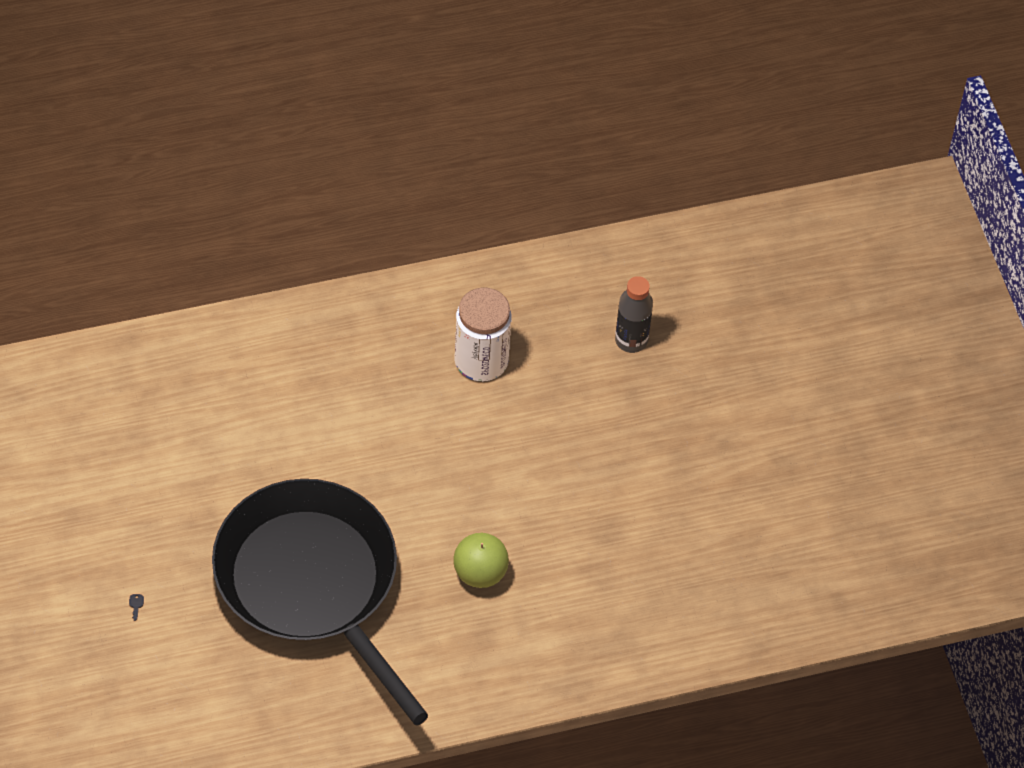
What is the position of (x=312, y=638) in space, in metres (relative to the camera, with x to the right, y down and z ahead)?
(-0.255, 0.326, 4.298)

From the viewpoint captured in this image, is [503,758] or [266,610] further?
[503,758]

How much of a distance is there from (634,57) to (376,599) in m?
1.86

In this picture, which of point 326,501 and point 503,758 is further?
point 503,758

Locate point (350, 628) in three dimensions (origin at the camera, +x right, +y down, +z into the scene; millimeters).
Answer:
(-207, 314, 4308)

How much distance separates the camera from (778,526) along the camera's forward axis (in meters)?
4.47

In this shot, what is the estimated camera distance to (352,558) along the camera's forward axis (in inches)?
173.61

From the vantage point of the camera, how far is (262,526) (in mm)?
4430

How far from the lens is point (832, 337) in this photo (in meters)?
4.63

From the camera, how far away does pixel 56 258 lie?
5.68 m

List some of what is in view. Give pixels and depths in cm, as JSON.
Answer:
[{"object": "pan", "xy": [311, 568], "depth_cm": 439.9}, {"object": "jar", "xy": [482, 334], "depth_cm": 447.2}]

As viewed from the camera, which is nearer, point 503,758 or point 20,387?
point 20,387

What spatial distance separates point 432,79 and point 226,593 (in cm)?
178.5

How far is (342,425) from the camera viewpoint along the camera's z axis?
4.52 meters

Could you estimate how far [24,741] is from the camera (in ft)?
13.96

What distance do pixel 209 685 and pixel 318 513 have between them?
0.29 metres

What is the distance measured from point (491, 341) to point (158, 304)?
129.0 centimetres

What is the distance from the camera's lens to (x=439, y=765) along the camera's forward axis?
5203 millimetres
